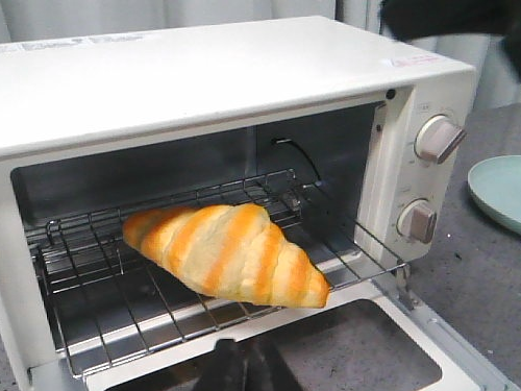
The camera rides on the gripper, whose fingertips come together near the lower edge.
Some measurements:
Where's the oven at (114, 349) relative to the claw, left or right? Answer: Confirmed: left.
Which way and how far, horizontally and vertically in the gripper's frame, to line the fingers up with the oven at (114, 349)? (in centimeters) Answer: Move 8.8 centimeters left and 13.3 centimeters down.
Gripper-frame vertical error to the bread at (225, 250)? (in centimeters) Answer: It's 5.7 centimeters down.
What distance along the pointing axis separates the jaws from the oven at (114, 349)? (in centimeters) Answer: Approximately 21.1 centimeters.
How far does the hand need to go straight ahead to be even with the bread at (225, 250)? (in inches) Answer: I'd say 8.2 inches.
